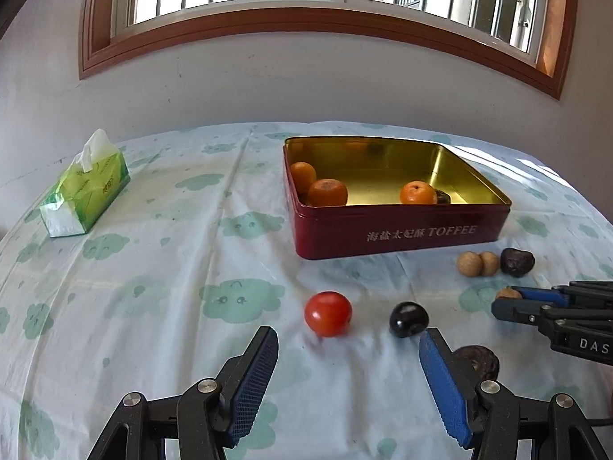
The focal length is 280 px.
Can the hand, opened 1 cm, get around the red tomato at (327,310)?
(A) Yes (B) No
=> B
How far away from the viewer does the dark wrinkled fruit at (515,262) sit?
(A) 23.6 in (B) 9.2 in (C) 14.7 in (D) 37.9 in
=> B
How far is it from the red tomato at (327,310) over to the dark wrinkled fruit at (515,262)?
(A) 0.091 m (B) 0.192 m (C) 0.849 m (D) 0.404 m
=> B
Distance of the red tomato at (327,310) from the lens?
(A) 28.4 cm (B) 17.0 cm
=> B
